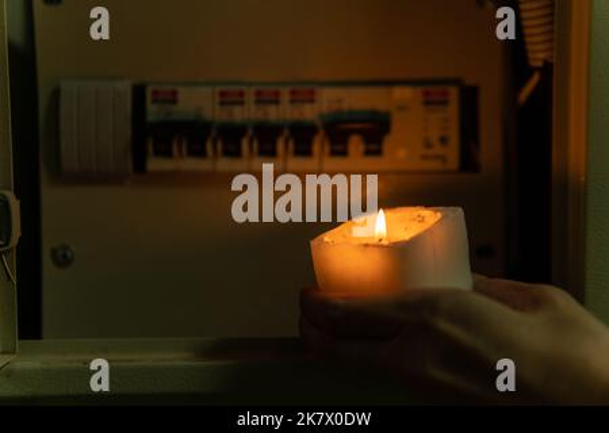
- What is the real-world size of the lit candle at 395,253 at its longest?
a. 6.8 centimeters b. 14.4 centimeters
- a.
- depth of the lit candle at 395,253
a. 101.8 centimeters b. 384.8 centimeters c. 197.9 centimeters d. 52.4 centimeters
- d.
